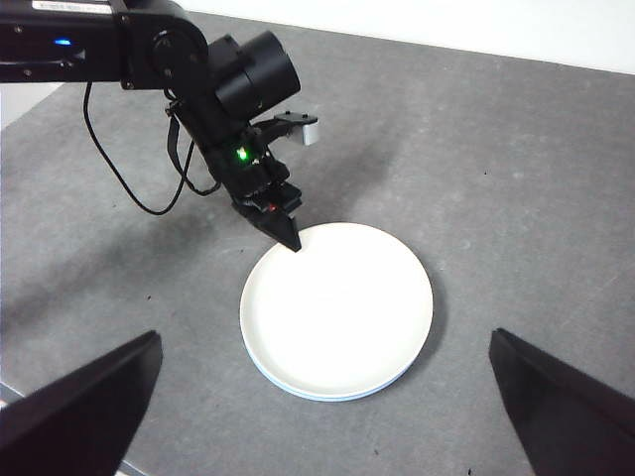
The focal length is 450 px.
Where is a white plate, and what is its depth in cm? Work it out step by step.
Pixel: (337, 302)
Endpoints: (239, 311), (433, 311)
Span in the image = 433 − 239 = 194 px
Real span ≈ 20.7 cm
Distance = focal length × real span ÷ span in the image = 450 × 20.7 ÷ 194 = 48.0 cm
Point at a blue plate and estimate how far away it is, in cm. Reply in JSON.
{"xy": [327, 396], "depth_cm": 42.5}
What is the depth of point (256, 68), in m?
0.391
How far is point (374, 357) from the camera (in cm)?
46.0
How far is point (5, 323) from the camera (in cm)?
53.5
